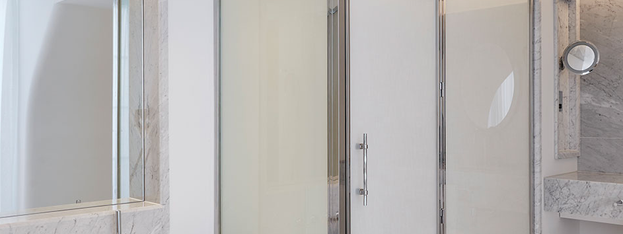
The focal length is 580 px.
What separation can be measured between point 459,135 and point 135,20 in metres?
1.67

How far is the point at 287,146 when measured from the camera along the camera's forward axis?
2.64 meters

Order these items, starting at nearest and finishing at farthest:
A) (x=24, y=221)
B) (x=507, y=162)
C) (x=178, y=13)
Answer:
1. (x=24, y=221)
2. (x=178, y=13)
3. (x=507, y=162)

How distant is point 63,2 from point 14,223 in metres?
0.97

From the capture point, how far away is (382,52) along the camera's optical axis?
2628 millimetres

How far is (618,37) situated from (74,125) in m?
3.36

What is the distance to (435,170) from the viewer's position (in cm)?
288

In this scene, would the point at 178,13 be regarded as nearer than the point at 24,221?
No

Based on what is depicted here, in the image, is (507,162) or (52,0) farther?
(507,162)

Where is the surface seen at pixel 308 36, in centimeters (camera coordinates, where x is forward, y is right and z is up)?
(256, 0, 34)

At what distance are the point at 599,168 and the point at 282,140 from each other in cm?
250

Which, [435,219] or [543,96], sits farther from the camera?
[543,96]

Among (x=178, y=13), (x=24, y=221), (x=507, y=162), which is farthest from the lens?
(x=507, y=162)

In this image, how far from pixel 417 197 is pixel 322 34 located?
2.99 feet

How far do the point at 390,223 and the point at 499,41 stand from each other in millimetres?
1329

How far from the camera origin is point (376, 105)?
8.51ft

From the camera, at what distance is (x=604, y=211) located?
336cm

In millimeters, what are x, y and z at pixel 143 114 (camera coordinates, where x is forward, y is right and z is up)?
(2734, -739, 6)

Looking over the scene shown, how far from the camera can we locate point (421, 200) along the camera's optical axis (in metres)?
2.79

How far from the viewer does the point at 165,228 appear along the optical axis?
2707mm

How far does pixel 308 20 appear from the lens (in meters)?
2.57

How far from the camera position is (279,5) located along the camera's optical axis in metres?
2.66

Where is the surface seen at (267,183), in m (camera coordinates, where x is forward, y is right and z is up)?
(2.69, -0.19, -0.30)
